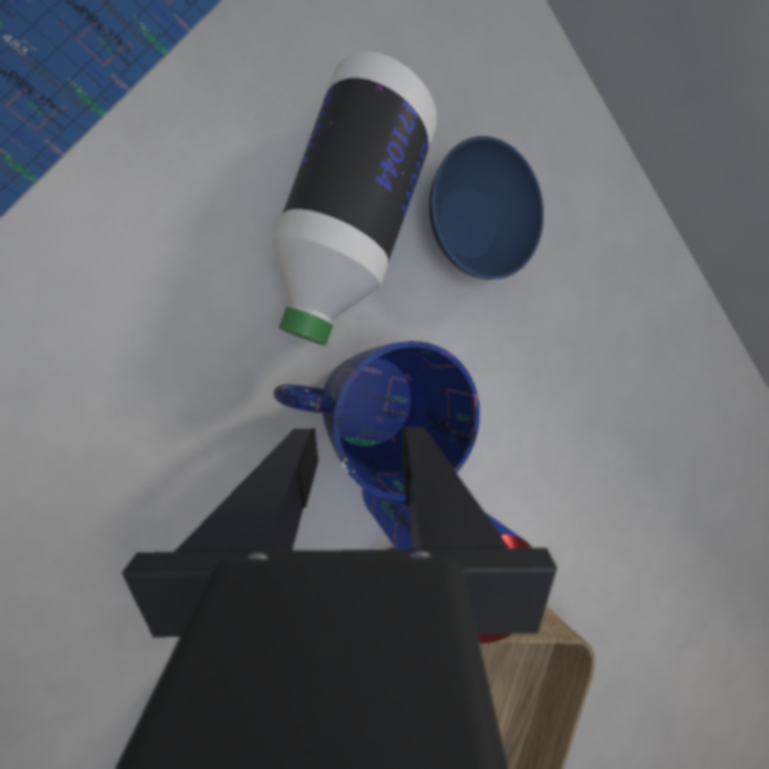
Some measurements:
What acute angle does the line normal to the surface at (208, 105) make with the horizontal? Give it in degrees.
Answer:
90
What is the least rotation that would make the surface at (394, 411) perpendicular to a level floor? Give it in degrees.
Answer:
90
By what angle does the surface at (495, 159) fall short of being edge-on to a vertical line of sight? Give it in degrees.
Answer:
31
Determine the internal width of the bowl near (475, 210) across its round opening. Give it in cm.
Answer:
9.4
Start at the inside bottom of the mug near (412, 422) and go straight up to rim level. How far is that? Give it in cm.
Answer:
7.4
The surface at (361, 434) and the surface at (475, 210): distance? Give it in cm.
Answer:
20.2
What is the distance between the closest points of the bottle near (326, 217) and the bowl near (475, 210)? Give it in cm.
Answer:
1.3
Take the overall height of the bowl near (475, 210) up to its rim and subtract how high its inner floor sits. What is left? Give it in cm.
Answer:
2.9
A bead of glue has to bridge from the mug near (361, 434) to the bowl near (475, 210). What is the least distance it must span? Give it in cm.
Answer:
7.4
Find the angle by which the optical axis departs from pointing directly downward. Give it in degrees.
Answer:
22
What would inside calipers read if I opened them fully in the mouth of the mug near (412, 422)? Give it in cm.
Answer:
8.4
